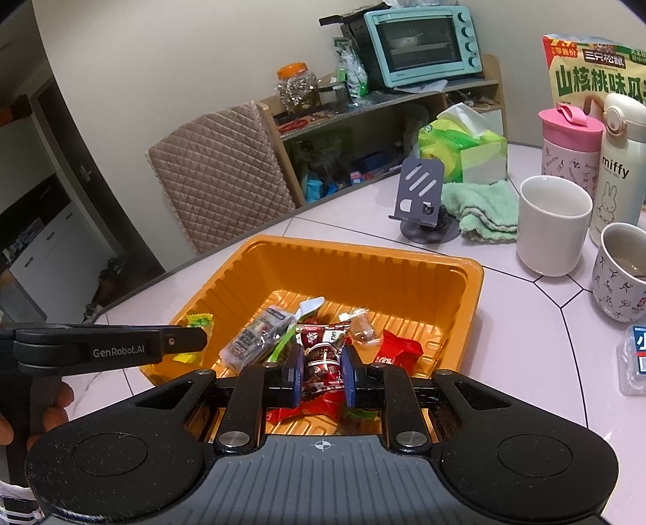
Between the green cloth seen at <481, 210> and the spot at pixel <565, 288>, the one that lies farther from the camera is the green cloth seen at <481, 210>.
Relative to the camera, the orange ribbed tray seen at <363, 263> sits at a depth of 28.8 cm.
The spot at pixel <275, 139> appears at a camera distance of 83.4 cm.
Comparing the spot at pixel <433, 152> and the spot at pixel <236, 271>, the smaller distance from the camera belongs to the spot at pixel <236, 271>.
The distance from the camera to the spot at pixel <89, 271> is 223.8 cm.
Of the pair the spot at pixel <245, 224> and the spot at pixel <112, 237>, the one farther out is the spot at pixel <112, 237>.
